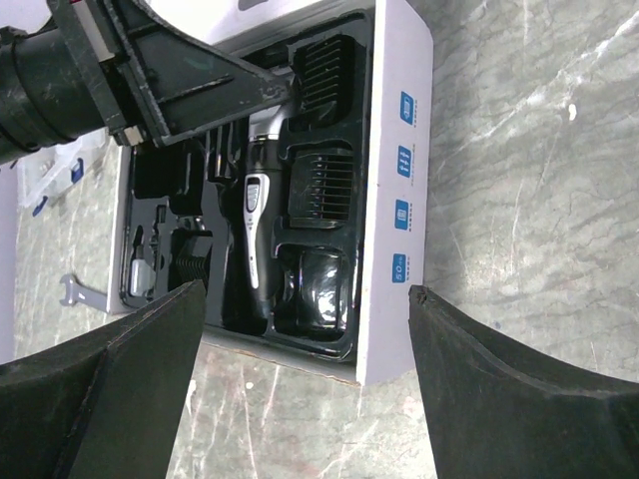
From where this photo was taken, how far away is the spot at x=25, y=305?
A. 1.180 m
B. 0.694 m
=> B
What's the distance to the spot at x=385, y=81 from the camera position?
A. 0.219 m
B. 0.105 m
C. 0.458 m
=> A
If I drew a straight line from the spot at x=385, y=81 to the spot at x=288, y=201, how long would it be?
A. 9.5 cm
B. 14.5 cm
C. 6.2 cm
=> A
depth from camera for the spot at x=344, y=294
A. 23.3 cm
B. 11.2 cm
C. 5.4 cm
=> A
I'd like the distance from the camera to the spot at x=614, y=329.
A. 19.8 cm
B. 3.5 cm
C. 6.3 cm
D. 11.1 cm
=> A
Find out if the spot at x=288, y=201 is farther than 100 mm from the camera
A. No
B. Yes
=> B
